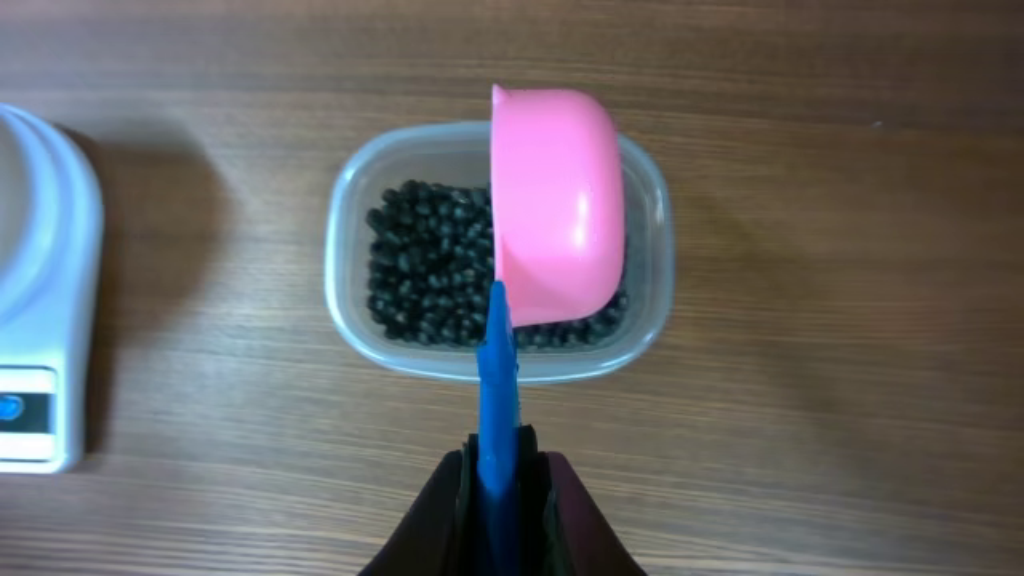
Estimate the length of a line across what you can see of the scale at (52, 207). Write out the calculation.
Physical size: about 20.7 cm
Opposite edges: (51, 127), (51, 472)
Size in pixels = 472 - 127 = 345 px
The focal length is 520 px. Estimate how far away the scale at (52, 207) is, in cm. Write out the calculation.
Depth = focal length * physical size / size in pixels = 520 * 20.7 / 345 = 31.2 cm
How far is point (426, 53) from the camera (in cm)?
33.4
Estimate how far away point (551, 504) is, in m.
0.072
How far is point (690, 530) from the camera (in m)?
0.288
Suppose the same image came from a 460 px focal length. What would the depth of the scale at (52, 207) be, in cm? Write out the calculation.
Depth = focal length * physical size / size in pixels = 460 * 20.7 / 345 = 27.6 cm
